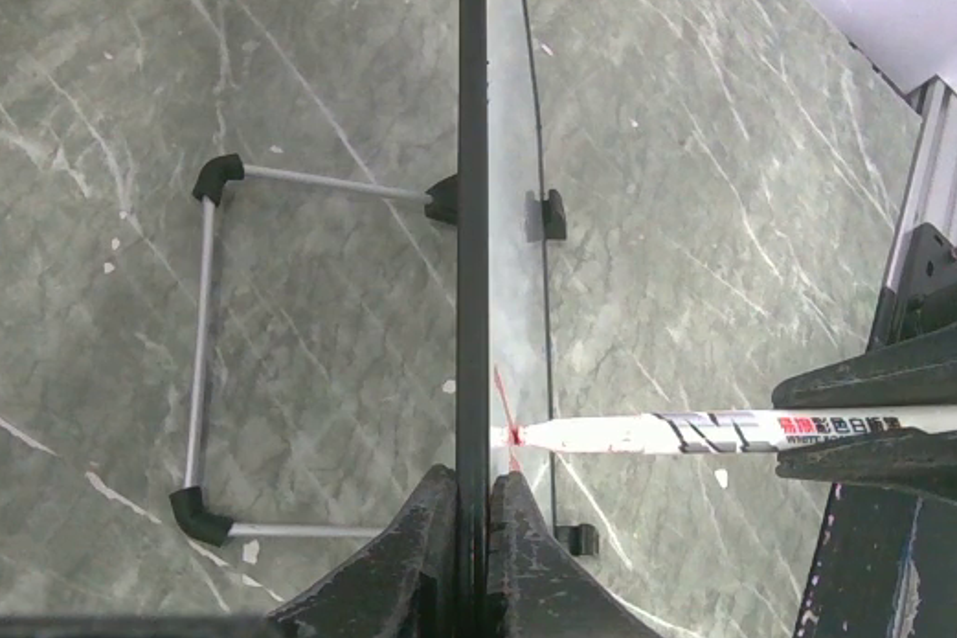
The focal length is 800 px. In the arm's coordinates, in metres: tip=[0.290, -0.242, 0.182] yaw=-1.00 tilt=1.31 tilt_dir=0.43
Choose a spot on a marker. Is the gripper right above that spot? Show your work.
Marker: at (746, 429)
Going straight down, the gripper lands at: (277, 598)
Gap right in the picture ≈ 0.066 m
Gap up in the picture ≈ 0.022 m
Picture right, in the arm's axes = (cos(yaw), sin(yaw)) = (cos(-1.00), sin(-1.00)) = (0.540, -0.841)
Picture up, in the arm's axes = (-sin(yaw), cos(yaw)) = (0.841, 0.540)
Move = gap right × picture right + gap up × picture up = 0.066 × (0.540, -0.841) + 0.022 × (0.841, 0.540) = (0.054, -0.044) m
Goal = tip + move = (0.290, -0.242) + (0.054, -0.044) = (0.344, -0.286) m
Distance to move = √(0.054² + (-0.044)²) = 0.070 m
Lined up (within 0.02 m)? 0.070 ≥ 0.02, so no
